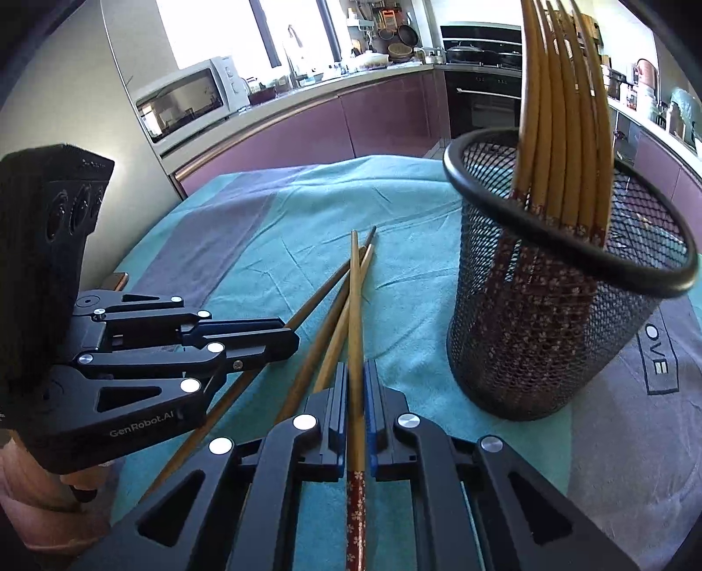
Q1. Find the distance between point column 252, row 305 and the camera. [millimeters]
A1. Approx. 181 millimetres.

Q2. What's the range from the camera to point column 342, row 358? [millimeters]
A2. Approx. 137 millimetres.

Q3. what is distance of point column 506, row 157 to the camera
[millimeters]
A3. Approx. 80 millimetres.

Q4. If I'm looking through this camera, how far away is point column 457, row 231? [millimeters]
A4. Approx. 182 millimetres.

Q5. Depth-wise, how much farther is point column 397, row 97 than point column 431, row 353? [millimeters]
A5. Approx. 1083 millimetres.

